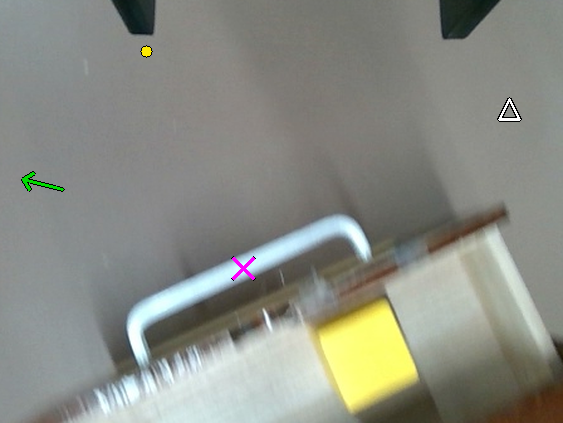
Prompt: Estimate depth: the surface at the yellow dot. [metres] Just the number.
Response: 0.469

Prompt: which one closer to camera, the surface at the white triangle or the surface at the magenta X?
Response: surface at the magenta X

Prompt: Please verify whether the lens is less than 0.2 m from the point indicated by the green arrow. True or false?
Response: false

